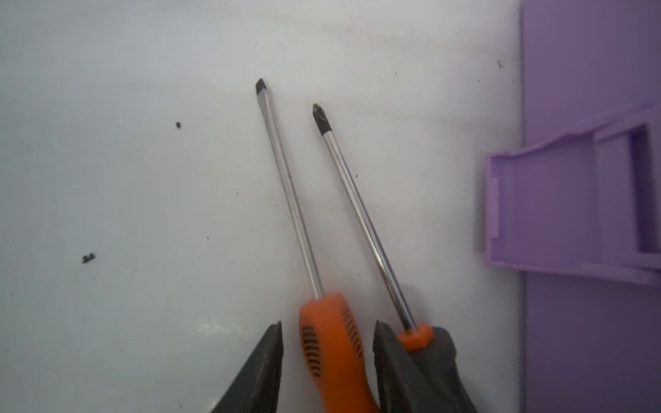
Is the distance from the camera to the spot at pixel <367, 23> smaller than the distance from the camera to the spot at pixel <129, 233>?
no
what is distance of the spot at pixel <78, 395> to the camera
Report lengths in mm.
99
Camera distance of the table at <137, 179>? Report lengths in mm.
112
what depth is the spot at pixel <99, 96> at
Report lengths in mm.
117
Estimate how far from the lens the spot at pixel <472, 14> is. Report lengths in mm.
131
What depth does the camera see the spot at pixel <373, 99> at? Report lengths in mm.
122
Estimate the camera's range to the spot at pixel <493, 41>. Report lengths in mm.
129
